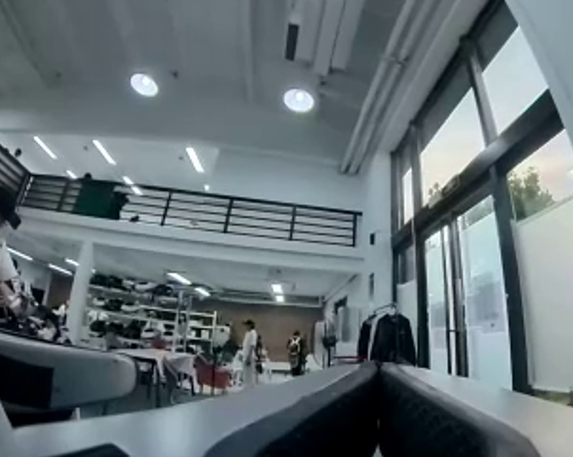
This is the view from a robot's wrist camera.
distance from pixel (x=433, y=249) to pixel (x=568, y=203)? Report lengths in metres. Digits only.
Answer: 1.84
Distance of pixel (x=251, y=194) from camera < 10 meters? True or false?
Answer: true
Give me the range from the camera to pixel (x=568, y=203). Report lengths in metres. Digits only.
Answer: 1.21
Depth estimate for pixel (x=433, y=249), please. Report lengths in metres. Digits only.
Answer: 3.01
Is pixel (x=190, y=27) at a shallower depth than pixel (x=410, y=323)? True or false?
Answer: false
